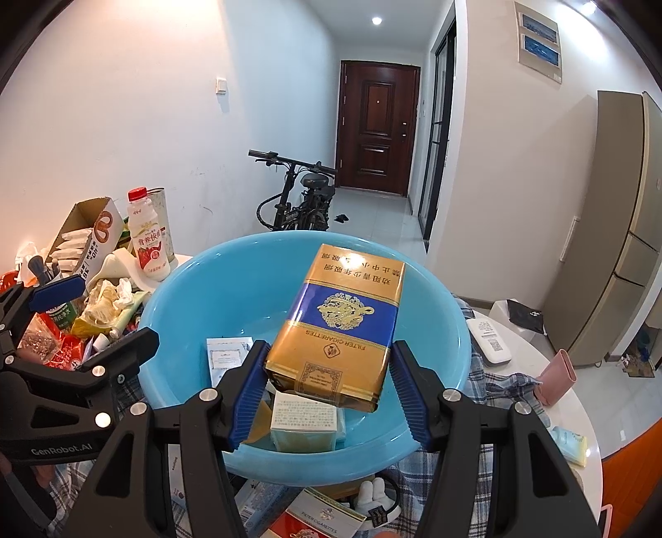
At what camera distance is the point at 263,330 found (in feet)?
1.095

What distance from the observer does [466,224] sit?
1304mm

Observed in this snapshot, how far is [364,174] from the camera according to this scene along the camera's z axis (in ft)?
12.200

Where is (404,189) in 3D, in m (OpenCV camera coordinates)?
(1.149, -1.406, 3.703)

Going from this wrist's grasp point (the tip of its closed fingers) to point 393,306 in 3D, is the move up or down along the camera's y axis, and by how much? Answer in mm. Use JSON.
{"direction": "up", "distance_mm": 23}

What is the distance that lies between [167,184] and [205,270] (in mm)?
916

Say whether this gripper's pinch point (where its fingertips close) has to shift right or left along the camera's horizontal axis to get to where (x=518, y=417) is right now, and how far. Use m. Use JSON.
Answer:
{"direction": "right", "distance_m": 0.058}

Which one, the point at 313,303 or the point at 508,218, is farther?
the point at 508,218

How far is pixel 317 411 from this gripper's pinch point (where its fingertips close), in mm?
86

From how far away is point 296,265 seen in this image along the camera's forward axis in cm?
34.4

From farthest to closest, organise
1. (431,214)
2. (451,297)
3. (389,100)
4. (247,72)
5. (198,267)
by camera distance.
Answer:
(389,100) → (431,214) → (247,72) → (198,267) → (451,297)

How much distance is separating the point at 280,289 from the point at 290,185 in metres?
1.078

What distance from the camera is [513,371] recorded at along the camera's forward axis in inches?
11.48

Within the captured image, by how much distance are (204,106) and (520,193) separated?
1.755 meters

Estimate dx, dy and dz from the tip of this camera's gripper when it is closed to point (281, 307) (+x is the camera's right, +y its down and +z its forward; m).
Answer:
(-0.071, 0.003, 0.224)

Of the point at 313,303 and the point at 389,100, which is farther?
the point at 389,100

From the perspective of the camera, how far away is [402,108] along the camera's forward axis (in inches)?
118.87

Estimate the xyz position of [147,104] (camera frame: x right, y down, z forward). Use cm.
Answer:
(-70.7, -67.3, 60.7)

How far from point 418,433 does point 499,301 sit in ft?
5.430

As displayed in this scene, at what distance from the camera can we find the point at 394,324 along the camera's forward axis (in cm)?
11.8

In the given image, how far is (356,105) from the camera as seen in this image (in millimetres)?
3143

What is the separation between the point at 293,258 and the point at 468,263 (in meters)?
1.421

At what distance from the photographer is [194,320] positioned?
9.90 inches

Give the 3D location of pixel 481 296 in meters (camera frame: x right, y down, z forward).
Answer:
(1.029, 0.120, 1.518)

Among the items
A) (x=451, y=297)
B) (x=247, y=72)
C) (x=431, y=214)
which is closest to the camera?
(x=451, y=297)

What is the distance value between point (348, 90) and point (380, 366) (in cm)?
410.0
